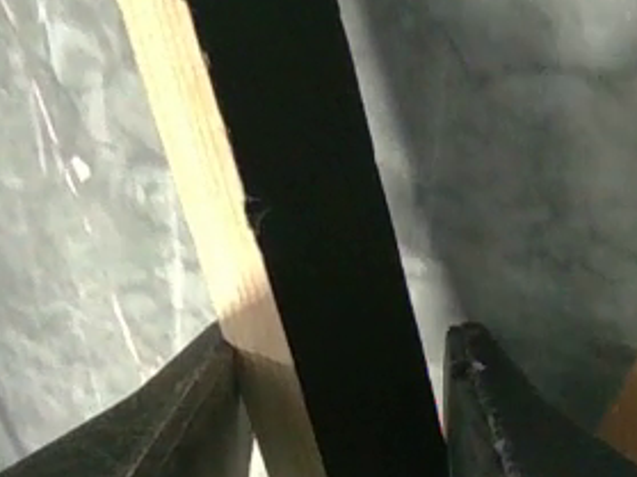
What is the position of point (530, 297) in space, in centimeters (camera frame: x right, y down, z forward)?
(2.9, 0.8, 13.5)

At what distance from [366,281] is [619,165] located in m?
0.04

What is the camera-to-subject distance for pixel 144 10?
0.12 m

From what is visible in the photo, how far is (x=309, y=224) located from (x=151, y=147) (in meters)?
0.09

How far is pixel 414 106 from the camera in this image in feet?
0.44

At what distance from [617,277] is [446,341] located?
0.106 ft

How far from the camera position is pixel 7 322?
0.35m

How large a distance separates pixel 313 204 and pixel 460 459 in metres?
0.04

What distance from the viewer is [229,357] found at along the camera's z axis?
0.13 m

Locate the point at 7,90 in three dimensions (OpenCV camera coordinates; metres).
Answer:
(-0.075, -0.036, 0.246)

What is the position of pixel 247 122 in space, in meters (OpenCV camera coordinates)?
(-0.008, -0.013, 0.113)

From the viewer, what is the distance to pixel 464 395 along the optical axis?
0.381 ft

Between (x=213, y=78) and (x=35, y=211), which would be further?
(x=35, y=211)

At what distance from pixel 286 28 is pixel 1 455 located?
1.349 ft

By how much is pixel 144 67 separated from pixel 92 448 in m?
0.05

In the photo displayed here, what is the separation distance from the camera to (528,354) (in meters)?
0.14

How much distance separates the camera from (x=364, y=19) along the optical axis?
133 millimetres

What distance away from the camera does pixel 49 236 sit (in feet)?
0.90

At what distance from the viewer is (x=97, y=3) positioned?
0.621ft
